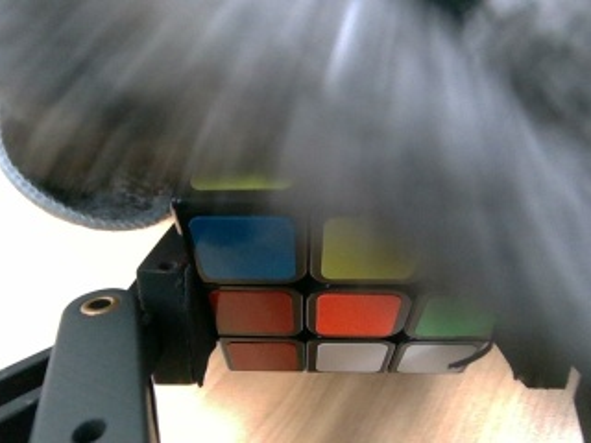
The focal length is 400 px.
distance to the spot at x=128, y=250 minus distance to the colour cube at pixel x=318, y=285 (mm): 101
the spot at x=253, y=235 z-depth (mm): 75
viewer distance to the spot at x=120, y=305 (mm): 76
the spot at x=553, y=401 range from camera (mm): 137
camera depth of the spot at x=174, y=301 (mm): 79
